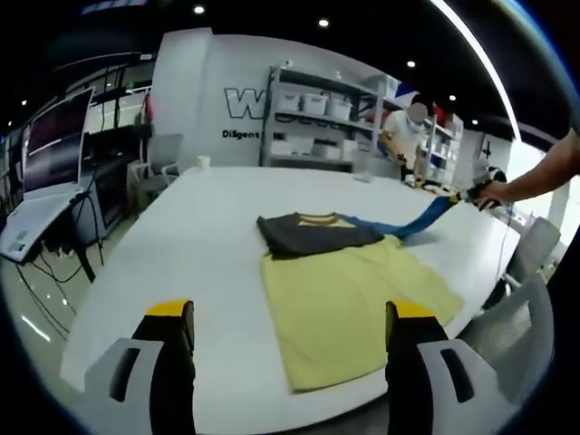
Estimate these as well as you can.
which is nearer, the big white bench near (200, 236) or pixel (329, 299)
A. the big white bench near (200, 236)
B. pixel (329, 299)
-> B. pixel (329, 299)
which is nearer, pixel (295, 372) or pixel (449, 172)
A. pixel (449, 172)
B. pixel (295, 372)
-> B. pixel (295, 372)
which is nearer, pixel (226, 198) or pixel (433, 304)
A. pixel (433, 304)
B. pixel (226, 198)
-> A. pixel (433, 304)
which is nearer, pixel (265, 259) or pixel (365, 222)
A. pixel (365, 222)
B. pixel (265, 259)
-> B. pixel (265, 259)
How far is the big white bench near (200, 236) away from pixel (365, 222)?
A. 45.0 cm
B. 22.5 cm
C. 89.8 cm
D. 179.4 cm
-> A. 45.0 cm
Give me the direct distance from pixel (295, 372) to pixel (226, 198).
A. 54.6 cm
B. 5.2 cm
C. 24.9 cm
D. 11.3 cm
-> A. 54.6 cm
Now find how far pixel (329, 299) is from pixel (433, 304).
A. 20.2 cm
B. 46.4 cm
C. 70.2 cm
D. 30.6 cm
-> A. 20.2 cm
